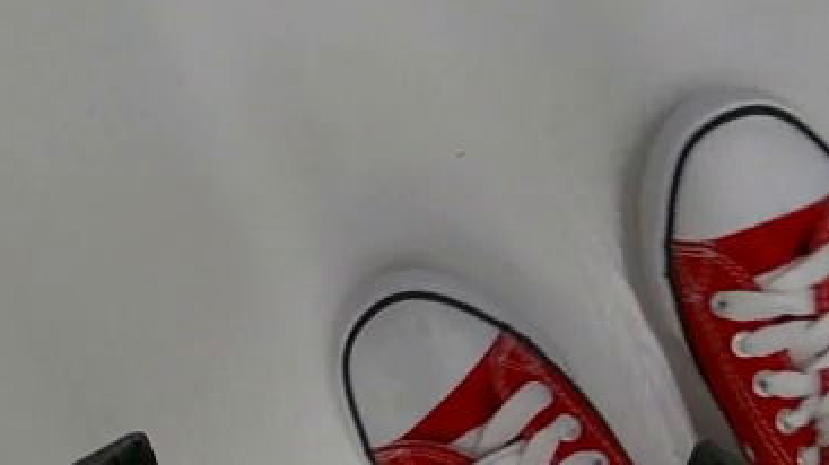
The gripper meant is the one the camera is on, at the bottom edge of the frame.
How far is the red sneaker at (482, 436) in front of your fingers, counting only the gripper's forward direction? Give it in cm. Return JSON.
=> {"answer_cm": 10.7}
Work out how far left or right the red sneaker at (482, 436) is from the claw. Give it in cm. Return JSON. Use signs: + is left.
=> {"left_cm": -2.1}
